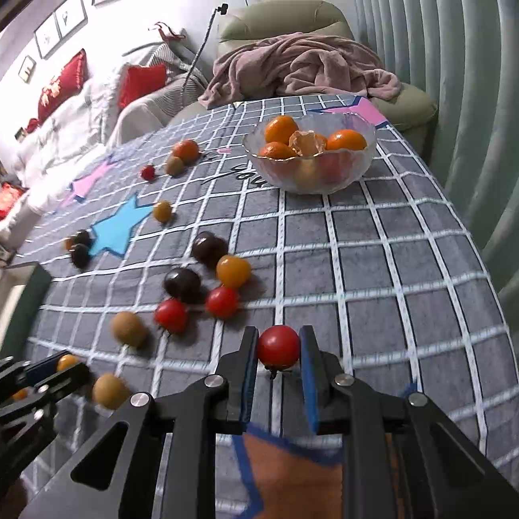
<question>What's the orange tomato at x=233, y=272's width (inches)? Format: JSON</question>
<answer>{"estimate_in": 1}</answer>
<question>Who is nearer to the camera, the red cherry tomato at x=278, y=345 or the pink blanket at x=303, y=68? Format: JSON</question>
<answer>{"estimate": "red cherry tomato"}</answer>
